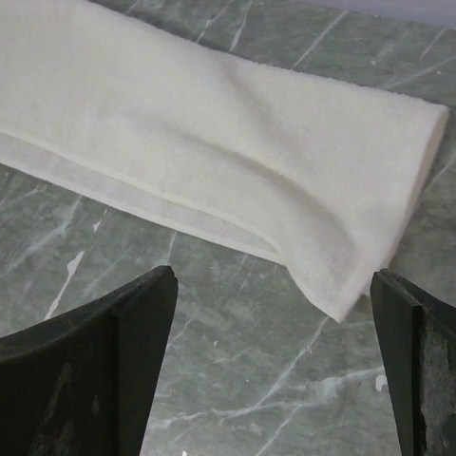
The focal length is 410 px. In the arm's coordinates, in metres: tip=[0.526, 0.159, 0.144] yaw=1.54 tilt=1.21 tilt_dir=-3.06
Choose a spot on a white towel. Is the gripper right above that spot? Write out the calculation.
White towel: pixel (268, 159)
Spot straight below the gripper: (336, 317)
Gap right in the image ≈ -0.048 m
Gap up in the image ≈ 0.120 m
Image right, in the arm's axes = (cos(yaw), sin(yaw)) = (cos(1.54), sin(1.54)) = (0.031, 1.000)
Image up, in the arm's axes = (-sin(yaw), cos(yaw)) = (-1.000, 0.031)
Move = gap right · image right + gap up · image up = -0.048 · (0.031, 1.000) + 0.120 · (-1.000, 0.031) = (-0.121, -0.044) m
Goal = tip + move = (0.526, 0.159) + (-0.121, -0.044) = (0.405, 0.115) m
Distance to move = √((-0.121)² + (-0.044)²) = 0.129 m
Lined up (within 0.02 m)? 0.129 ≥ 0.02, so no
